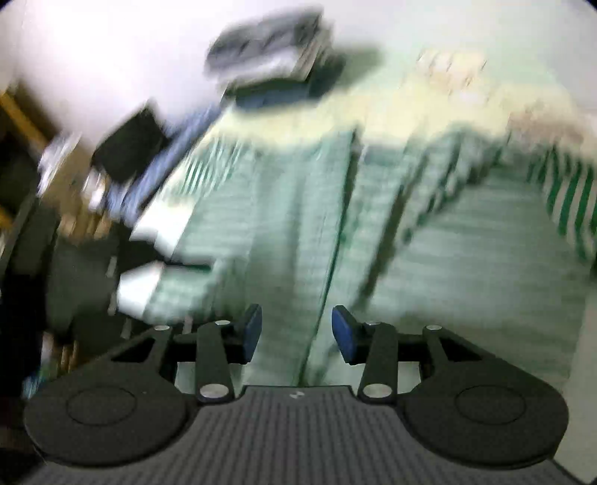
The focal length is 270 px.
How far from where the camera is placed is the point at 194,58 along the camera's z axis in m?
0.695

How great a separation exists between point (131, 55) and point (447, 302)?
1176 millimetres

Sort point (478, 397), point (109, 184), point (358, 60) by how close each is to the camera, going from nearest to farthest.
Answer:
point (478, 397)
point (358, 60)
point (109, 184)

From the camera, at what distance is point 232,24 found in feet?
1.846

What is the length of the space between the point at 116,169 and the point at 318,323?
772mm

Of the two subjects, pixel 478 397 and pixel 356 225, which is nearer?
pixel 478 397

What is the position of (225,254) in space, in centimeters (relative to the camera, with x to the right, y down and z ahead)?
(-8.6, 1.4, 32.4)

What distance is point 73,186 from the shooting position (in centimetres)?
101.3

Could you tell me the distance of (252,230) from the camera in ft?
1.061

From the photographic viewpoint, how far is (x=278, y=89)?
448 millimetres

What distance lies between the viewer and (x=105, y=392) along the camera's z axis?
0.046m

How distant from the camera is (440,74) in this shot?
0.385 metres

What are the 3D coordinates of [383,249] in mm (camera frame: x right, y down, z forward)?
(72, 5, 228)

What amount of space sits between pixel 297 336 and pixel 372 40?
0.641 metres

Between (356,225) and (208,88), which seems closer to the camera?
(356,225)

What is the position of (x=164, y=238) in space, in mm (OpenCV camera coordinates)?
(-214, -7, 411)

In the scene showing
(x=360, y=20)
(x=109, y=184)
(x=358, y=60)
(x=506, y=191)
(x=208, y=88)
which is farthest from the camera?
(x=208, y=88)

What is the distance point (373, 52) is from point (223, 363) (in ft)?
2.293

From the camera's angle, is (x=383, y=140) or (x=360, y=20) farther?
(x=360, y=20)

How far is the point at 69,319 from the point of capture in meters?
0.136

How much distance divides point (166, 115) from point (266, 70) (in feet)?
2.563

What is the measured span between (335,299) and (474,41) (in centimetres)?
61.8

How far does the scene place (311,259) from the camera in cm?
24.3
